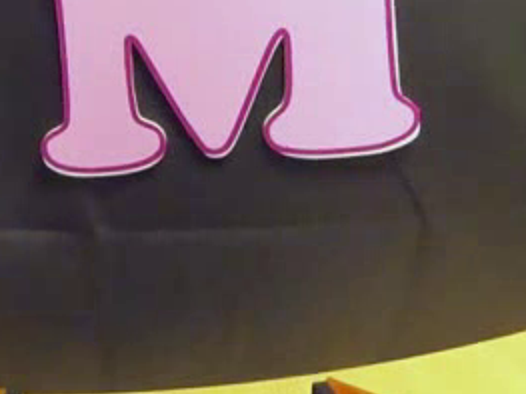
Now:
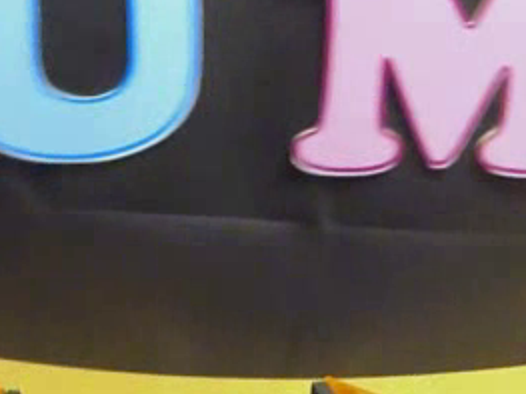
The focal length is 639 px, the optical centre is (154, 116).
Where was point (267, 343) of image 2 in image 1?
[75, 361]
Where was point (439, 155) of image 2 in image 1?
[215, 140]
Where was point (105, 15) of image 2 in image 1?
out of view
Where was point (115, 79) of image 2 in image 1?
out of view
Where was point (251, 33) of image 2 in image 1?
out of view
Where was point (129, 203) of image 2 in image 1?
out of view
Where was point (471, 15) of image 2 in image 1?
out of view
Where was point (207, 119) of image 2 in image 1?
out of view
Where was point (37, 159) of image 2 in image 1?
out of view
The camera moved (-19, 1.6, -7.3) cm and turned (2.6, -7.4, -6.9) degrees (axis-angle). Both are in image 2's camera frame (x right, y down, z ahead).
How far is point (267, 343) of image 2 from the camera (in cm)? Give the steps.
Same point in image 1: (75, 361)
Lens distortion: too large to triangulate
Depth by eye ≈ 74.5 cm
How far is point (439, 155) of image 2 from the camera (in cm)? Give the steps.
Same point in image 1: (215, 140)
Lens distortion: too large to triangulate
Depth by eye ≈ 65.1 cm
